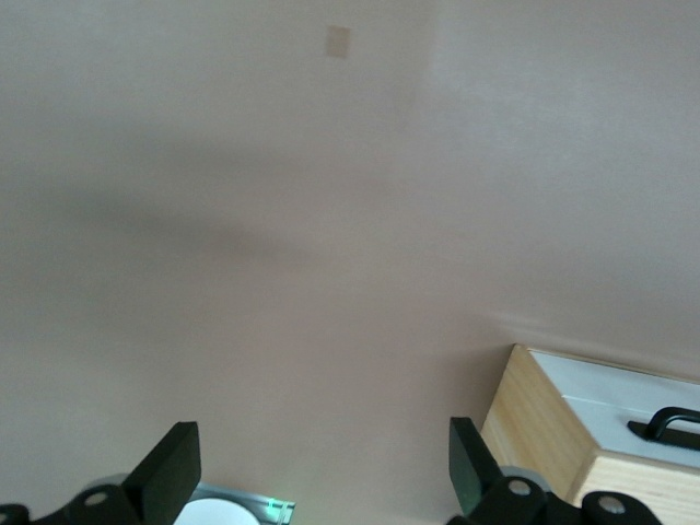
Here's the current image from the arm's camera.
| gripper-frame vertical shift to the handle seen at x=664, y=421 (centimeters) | down: 11.3 |
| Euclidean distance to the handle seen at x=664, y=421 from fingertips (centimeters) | 41.8 |
